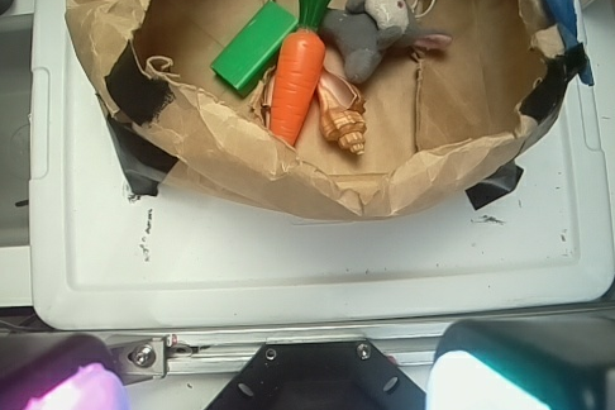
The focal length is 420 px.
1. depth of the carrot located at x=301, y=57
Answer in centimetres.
26 cm
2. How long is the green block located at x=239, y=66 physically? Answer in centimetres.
6 cm
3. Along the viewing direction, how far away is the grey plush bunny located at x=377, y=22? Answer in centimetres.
25 cm
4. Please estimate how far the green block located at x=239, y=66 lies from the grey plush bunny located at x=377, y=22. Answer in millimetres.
91 mm
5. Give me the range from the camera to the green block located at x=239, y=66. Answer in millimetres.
271 mm
